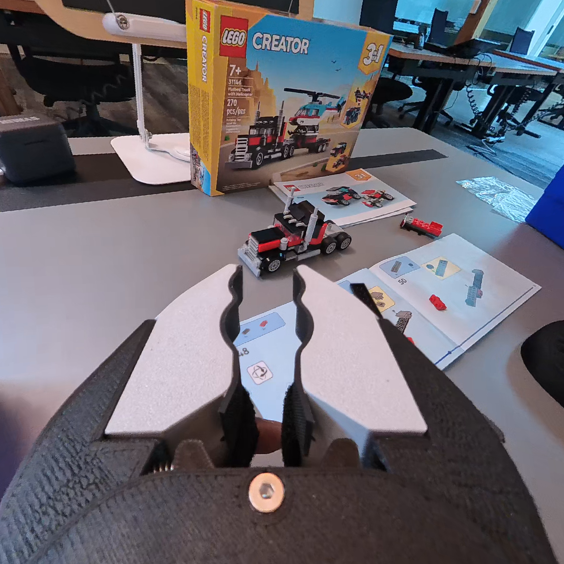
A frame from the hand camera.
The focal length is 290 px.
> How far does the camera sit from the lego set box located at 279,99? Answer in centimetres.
36.6 centimetres
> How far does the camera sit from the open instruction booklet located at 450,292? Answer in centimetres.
34.2 centimetres
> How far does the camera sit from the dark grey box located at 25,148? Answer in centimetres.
32.6 centimetres
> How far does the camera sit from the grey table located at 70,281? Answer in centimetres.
25.5 centimetres
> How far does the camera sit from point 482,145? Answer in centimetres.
352.4 centimetres
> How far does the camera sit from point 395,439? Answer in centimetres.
6.1 centimetres
